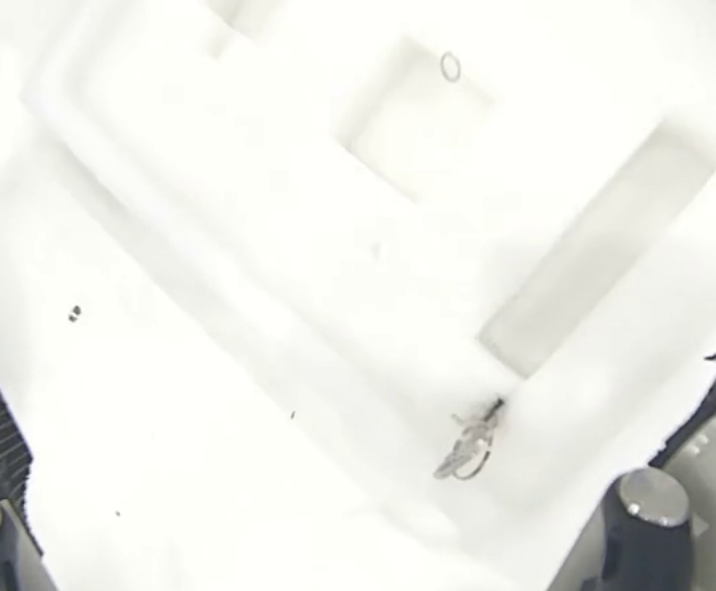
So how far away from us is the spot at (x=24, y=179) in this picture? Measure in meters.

0.347 metres

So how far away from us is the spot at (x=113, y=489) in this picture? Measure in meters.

0.318 metres

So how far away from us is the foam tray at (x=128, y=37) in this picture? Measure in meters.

0.286 metres

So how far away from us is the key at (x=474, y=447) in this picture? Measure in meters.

0.226 metres

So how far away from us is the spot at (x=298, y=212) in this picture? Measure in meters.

0.256 metres

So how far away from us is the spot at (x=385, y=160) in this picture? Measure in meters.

0.248 metres

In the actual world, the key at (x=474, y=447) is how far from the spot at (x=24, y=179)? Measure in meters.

0.284 metres

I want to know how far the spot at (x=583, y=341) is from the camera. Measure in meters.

0.220 metres

